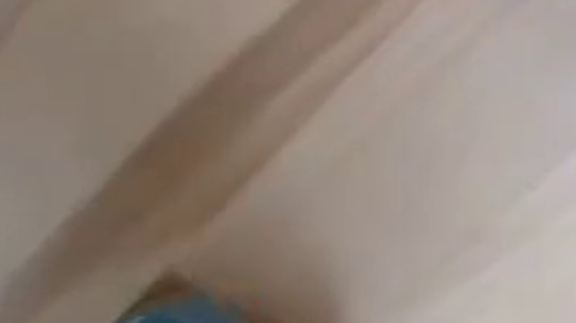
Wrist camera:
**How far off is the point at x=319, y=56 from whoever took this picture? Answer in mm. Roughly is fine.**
127 millimeters.

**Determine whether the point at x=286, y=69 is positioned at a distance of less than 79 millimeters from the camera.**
No.

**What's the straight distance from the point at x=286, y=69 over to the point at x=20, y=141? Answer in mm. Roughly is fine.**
47 millimeters.

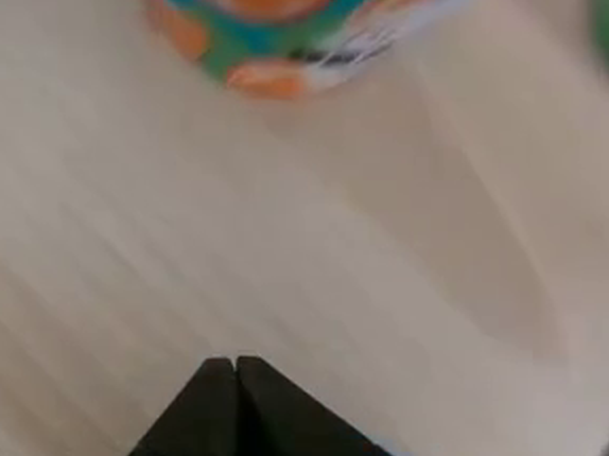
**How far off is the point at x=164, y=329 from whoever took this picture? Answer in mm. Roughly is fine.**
146 millimeters.

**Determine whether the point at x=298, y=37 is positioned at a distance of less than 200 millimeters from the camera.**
Yes.

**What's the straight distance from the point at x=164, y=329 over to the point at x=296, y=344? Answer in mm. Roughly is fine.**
31 millimeters.

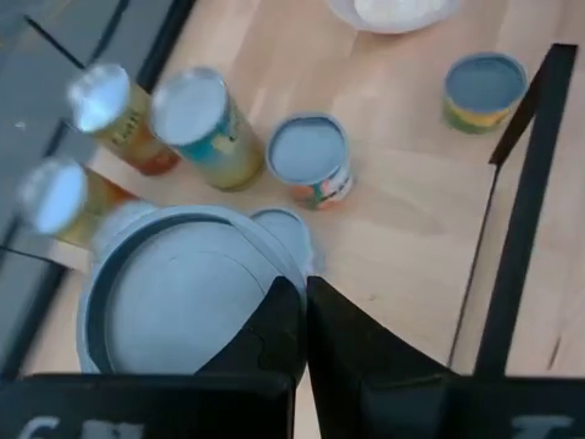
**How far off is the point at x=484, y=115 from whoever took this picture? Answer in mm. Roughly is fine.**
364 millimeters.

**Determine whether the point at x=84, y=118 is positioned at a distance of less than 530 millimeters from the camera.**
Yes.

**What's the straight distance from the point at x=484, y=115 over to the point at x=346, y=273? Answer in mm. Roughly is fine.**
188 millimeters.

